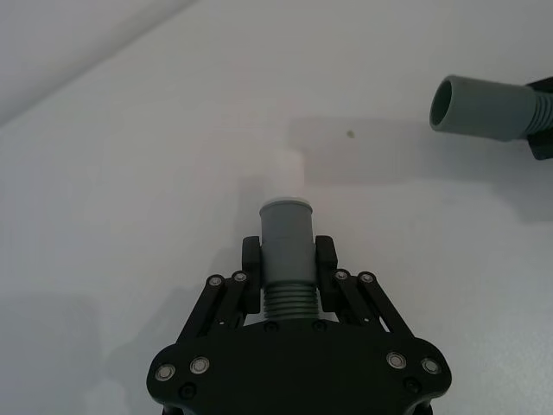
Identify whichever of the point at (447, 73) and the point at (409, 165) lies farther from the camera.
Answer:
point at (447, 73)
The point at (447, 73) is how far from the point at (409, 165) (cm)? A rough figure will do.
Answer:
8
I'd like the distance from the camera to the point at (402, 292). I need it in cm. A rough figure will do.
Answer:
16
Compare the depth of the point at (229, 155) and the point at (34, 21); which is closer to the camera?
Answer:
point at (229, 155)
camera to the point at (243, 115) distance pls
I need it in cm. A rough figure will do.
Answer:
21
